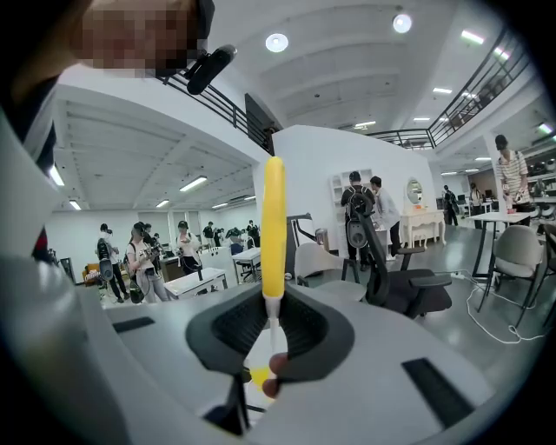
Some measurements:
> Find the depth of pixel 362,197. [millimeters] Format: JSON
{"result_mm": 726}
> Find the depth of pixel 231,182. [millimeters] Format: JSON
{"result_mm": 4146}
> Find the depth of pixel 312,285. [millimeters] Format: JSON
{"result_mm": 1792}
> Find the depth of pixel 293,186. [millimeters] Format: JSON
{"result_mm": 3216}
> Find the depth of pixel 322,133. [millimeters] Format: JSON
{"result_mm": 2838}
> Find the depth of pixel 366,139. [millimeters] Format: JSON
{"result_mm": 2437}
